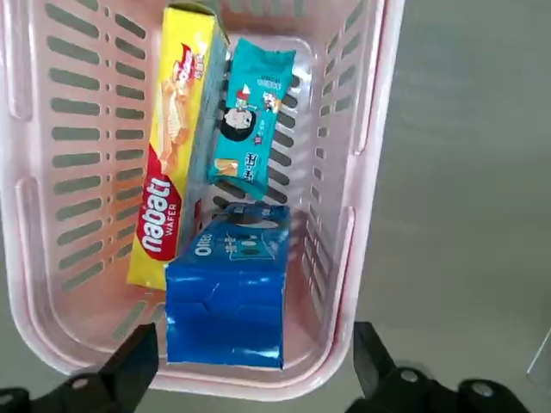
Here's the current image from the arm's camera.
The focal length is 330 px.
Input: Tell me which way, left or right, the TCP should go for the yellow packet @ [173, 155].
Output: Left, no doubt.
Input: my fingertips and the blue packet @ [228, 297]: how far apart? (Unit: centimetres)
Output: About 2 cm.
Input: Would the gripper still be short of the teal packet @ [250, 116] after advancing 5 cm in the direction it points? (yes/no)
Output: Yes
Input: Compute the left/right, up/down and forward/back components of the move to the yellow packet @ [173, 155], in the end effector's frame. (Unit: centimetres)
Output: Move the gripper 6 cm left, 8 cm up and 8 cm forward.
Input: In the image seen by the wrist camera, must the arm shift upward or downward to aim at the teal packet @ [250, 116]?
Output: Needs to go up.
